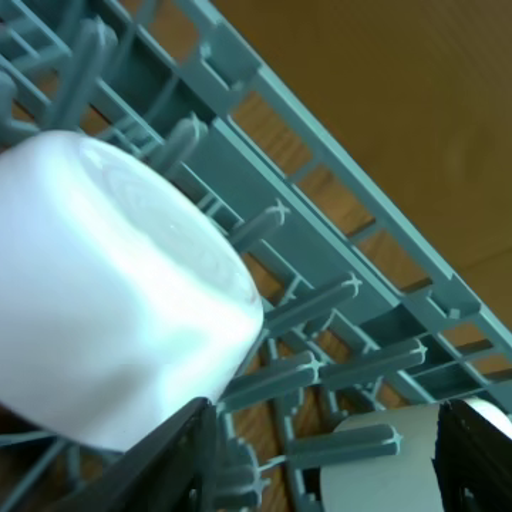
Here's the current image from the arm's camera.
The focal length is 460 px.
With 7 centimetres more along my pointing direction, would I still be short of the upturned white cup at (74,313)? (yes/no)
no
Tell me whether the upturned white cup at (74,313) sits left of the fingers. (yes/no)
yes
